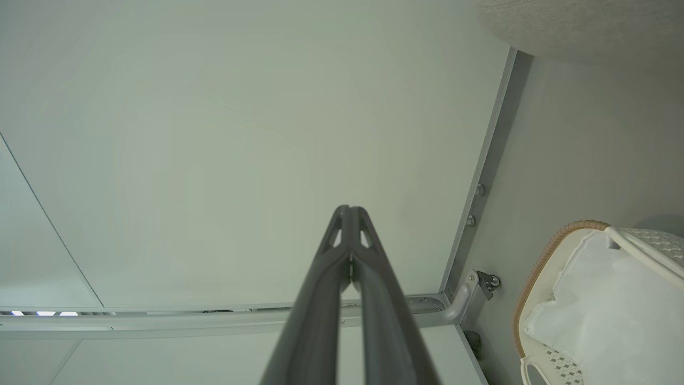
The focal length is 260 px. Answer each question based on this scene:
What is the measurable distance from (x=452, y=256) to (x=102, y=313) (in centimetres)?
114.7

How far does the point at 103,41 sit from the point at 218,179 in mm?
347

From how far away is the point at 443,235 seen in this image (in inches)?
31.33

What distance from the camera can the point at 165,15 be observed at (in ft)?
1.58

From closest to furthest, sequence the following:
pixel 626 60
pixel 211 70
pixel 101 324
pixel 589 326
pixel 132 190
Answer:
pixel 626 60 → pixel 589 326 → pixel 211 70 → pixel 132 190 → pixel 101 324

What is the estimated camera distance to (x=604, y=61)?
0.737 feet

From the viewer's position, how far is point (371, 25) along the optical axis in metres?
0.52

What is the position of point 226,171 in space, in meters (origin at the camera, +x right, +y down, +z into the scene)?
(-0.281, -0.051, 0.640)

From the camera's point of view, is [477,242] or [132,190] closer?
[132,190]

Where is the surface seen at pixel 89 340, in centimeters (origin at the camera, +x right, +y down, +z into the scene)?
(-73.6, 43.1, 72.8)

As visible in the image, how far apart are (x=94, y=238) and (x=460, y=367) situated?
41.04 inches

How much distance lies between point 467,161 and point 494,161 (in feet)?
0.38

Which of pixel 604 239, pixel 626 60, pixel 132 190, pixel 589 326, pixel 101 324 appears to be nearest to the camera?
pixel 626 60

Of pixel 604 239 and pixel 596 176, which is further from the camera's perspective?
pixel 596 176

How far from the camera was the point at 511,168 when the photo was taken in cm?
66.4

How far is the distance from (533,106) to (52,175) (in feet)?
3.73

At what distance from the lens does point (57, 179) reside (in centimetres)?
60.0

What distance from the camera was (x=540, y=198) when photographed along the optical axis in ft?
1.89

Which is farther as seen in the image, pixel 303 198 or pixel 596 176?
pixel 303 198

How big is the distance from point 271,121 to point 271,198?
0.20m

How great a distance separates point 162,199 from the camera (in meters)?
0.66

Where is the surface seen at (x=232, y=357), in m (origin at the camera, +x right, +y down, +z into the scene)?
(-0.297, 0.451, 0.708)

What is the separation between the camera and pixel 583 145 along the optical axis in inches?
18.53
